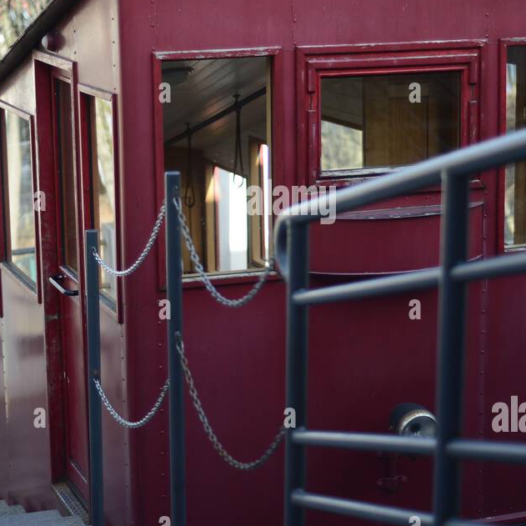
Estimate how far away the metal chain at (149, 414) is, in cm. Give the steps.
Edges: (95, 389), (168, 389)
True span ~ 30.5 cm
Apparent span = 168 - 95 = 73 px
Focal length ~ 1160 px
Distance from the camera = focal length * true span / apparent span = 1160 * 30.5 / 73 = 484.7 cm
